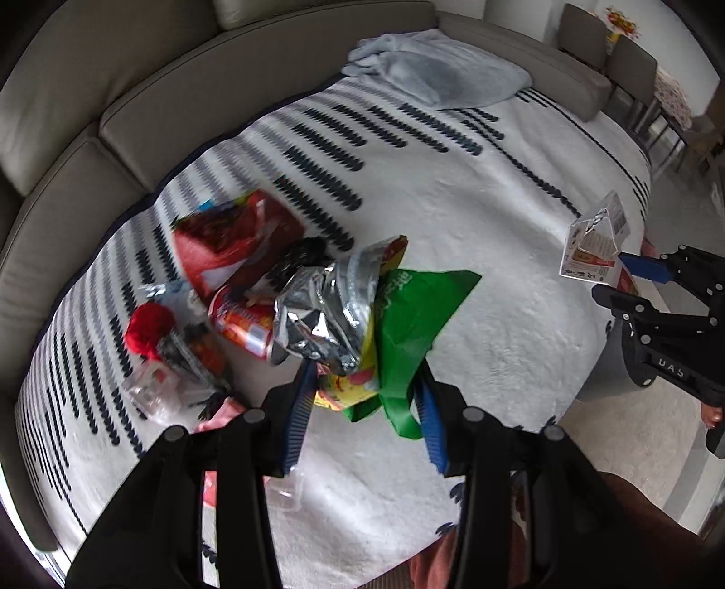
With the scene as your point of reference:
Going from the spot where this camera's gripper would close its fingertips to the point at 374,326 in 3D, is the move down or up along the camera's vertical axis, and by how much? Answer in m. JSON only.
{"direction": "up", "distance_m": 0.024}

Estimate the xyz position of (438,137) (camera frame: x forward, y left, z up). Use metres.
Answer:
(0.411, -0.128, 0.269)

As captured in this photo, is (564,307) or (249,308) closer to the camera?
(249,308)

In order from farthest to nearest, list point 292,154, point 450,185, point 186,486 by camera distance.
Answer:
point 292,154, point 450,185, point 186,486

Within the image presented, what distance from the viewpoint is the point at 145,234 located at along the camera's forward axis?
0.40 metres

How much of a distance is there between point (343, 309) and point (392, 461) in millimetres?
243

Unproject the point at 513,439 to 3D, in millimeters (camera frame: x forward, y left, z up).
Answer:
(64, -43, -42)

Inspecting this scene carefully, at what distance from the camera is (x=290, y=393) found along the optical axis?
0.09 metres

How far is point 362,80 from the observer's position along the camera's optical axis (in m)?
0.48

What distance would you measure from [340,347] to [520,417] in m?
0.29

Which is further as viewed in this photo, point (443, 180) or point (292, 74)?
point (292, 74)

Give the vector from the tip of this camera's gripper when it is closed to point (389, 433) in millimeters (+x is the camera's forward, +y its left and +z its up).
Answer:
(139, -27, -114)

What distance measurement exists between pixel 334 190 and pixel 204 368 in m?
0.29

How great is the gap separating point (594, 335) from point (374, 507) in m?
0.37

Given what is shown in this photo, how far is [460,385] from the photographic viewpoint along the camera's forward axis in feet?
0.92

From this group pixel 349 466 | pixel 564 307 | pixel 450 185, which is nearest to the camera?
pixel 349 466

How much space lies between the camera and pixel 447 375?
0.28 meters

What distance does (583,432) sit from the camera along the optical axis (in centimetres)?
58.9

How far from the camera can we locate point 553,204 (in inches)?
13.62

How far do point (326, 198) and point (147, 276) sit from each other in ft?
1.06

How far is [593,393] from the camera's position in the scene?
61.5cm

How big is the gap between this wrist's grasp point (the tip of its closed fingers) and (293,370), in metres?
0.19

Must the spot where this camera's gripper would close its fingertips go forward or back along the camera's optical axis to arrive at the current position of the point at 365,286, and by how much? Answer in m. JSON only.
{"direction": "back", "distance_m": 0.038}

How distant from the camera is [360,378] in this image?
9.8 centimetres

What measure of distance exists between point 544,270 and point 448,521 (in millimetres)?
343

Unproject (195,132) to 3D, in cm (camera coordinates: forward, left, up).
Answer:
(42.8, 34.9, 33.7)

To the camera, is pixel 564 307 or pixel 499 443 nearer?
pixel 499 443
